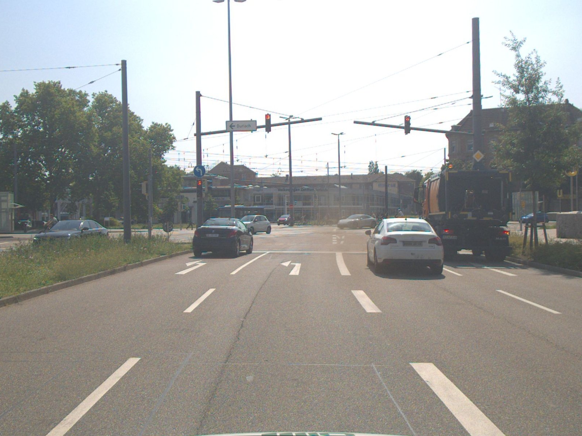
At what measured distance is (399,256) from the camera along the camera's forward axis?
1532 cm

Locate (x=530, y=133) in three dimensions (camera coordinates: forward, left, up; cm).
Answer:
(2060, -833, 281)

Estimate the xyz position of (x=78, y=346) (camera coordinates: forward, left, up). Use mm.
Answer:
(6693, 2436, -1408)

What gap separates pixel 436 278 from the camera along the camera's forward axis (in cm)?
1475

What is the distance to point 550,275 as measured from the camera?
15.5 m

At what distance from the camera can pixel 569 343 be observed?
733 cm

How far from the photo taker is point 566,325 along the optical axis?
338 inches

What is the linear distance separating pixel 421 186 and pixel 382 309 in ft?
53.4

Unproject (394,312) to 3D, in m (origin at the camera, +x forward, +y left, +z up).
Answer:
(9.56, -1.67, -1.46)

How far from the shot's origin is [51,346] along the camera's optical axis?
6.73 metres

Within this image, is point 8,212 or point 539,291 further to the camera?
point 8,212

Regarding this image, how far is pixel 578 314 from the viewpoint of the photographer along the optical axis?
945cm

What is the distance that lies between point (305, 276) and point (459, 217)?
746 centimetres

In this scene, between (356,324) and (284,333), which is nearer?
(284,333)

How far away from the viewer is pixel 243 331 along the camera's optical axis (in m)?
7.82

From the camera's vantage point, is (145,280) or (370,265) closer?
(145,280)

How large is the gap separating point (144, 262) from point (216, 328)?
10.2 meters

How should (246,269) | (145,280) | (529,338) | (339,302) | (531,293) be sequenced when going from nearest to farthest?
(529,338) < (339,302) < (531,293) < (145,280) < (246,269)

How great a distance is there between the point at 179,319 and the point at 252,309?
1503 millimetres

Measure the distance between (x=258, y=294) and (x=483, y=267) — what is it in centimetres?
915

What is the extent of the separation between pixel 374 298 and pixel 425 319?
6.96 ft

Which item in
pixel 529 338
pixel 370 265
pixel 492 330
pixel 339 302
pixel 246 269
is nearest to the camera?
pixel 529 338

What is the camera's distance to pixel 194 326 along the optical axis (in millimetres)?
8125
